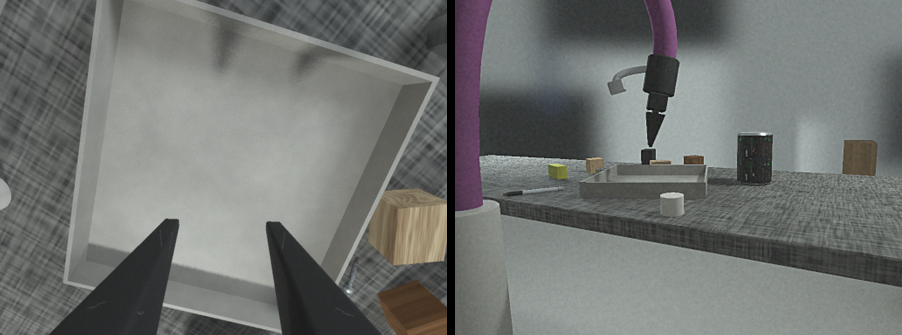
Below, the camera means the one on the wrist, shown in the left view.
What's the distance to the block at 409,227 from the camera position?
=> 17.6 cm
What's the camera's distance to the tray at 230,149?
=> 19.3 cm
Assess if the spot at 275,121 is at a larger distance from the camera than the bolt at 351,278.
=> no
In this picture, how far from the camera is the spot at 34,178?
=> 20.4 cm
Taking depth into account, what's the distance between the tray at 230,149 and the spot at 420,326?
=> 21.7 cm
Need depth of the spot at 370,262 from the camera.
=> 22.4 cm
